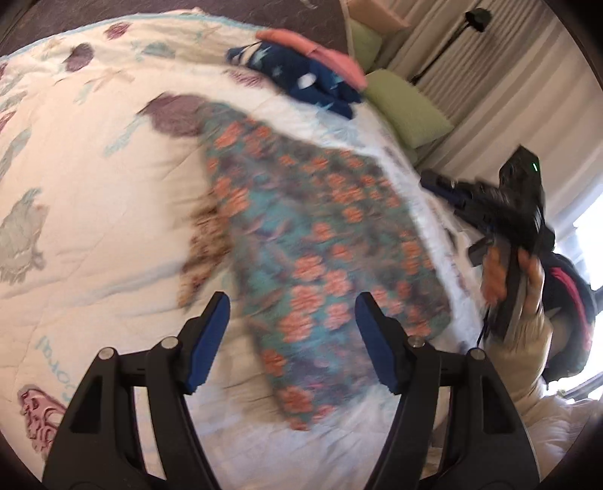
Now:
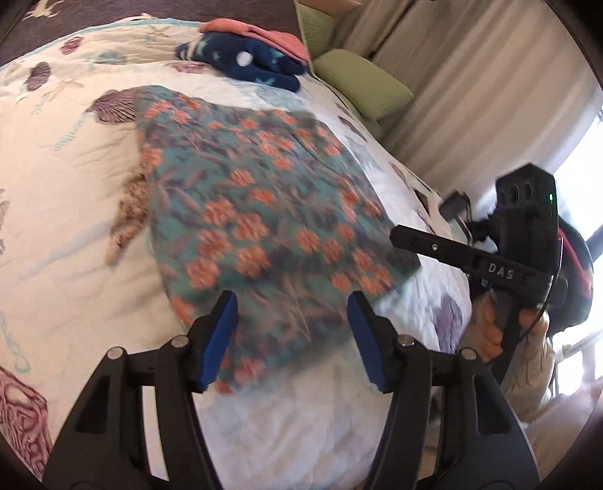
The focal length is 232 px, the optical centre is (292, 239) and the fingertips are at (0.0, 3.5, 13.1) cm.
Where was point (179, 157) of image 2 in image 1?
[265, 203]
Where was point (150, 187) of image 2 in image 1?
[231, 229]
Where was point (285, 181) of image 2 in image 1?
[357, 235]
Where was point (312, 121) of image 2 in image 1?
[375, 168]
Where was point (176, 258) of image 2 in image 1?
[265, 313]
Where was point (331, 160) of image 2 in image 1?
[391, 212]
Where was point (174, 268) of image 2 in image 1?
[263, 322]
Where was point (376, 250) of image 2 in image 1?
[423, 303]
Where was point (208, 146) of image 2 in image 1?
[288, 191]
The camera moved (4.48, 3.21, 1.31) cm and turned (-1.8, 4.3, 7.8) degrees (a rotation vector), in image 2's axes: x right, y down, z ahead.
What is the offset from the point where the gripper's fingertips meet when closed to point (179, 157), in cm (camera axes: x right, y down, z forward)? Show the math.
Match in image 1: (265, 203)
Lens distortion: too large to triangulate
Estimated depth ≈ 15.2 cm
Right of the camera ≈ -8.4 cm
Down from the camera ≈ -6.2 cm
From the fingertips = (right, down, depth) − fingertips = (-8.4, -6.2, 15.2) − (0.0, 3.5, 13.1) = (-8.4, -9.7, 2.1) cm
Between the fingers? no
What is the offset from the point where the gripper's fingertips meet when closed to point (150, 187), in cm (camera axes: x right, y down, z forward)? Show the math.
Match in image 1: (231, 229)
Lens distortion: too large to triangulate
Estimated depth ≈ 13.4 cm
Right of the camera ≈ -9.7 cm
Down from the camera ≈ -3.6 cm
From the fingertips = (right, down, depth) − fingertips = (-9.7, -3.6, 13.4) − (0.0, 3.5, 13.1) = (-9.7, -7.1, 0.3) cm
Between the fingers? no
